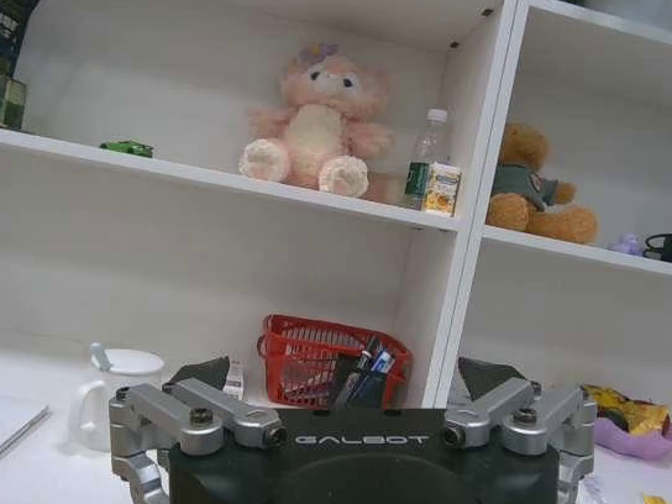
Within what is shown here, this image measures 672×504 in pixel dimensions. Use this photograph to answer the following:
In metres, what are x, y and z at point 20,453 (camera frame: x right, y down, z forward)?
(-0.332, 0.213, 0.492)

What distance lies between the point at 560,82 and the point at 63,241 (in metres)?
1.004

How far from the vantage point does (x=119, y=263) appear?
88.8 centimetres

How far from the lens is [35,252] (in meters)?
0.867

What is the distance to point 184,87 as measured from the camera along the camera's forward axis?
2.888ft

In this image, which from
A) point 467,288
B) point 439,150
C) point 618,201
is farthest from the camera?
point 618,201

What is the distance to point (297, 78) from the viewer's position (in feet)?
2.721

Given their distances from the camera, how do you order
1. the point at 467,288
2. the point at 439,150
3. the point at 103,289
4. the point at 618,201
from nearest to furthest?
the point at 467,288 < the point at 439,150 < the point at 103,289 < the point at 618,201

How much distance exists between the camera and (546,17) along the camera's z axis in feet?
2.425

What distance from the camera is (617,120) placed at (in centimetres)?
99.9

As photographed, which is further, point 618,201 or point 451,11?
point 618,201

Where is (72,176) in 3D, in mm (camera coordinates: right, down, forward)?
(-483, -139, 866)

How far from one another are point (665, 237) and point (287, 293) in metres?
0.732

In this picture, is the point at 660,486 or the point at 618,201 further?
the point at 618,201

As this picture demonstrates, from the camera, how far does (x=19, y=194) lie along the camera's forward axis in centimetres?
85.6

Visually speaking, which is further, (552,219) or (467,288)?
(552,219)

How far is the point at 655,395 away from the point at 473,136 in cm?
76.5

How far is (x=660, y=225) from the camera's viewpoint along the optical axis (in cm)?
103.3

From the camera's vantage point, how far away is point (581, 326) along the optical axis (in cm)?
102.6

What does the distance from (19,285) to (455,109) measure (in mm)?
848

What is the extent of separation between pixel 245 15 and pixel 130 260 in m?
0.501

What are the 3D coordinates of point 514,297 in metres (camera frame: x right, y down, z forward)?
(0.366, 0.093, 1.001)

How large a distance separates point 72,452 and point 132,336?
400mm
